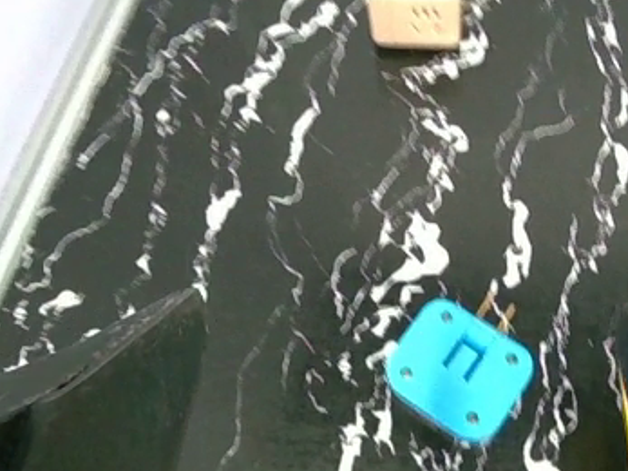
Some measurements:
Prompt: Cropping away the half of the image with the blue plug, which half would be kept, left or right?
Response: left

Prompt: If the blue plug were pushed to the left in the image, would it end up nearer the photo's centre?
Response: yes

